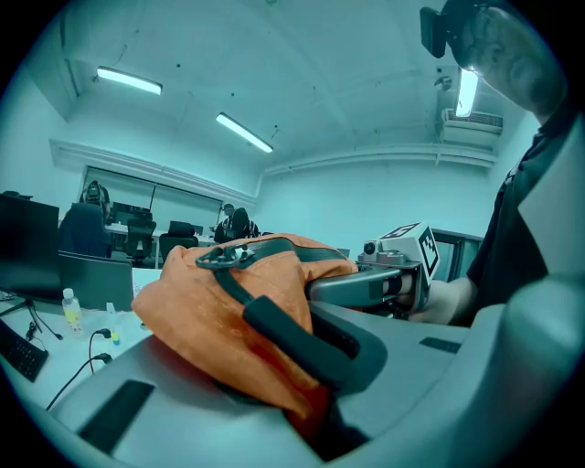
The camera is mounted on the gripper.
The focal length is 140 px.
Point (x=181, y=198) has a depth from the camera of 2.74 meters.
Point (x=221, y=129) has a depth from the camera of 2.34 meters.
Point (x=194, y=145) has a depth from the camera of 2.31 meters.
